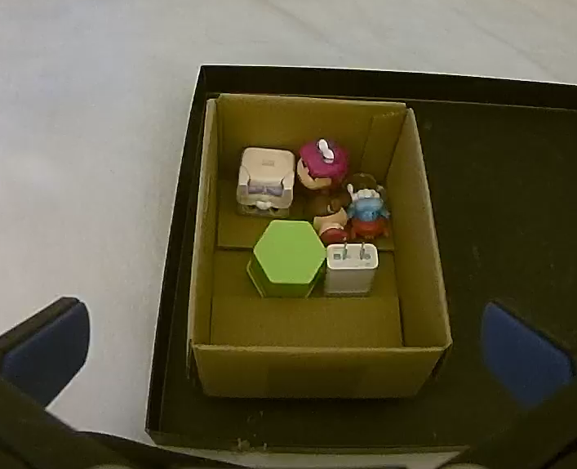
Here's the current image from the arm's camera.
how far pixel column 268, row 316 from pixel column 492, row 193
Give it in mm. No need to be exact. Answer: 236mm
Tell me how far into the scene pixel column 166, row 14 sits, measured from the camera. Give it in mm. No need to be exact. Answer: 667mm
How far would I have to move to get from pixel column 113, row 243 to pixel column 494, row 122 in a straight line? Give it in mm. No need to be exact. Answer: 379mm
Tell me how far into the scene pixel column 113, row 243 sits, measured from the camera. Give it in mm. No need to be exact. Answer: 488mm
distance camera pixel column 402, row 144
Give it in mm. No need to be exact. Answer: 460mm
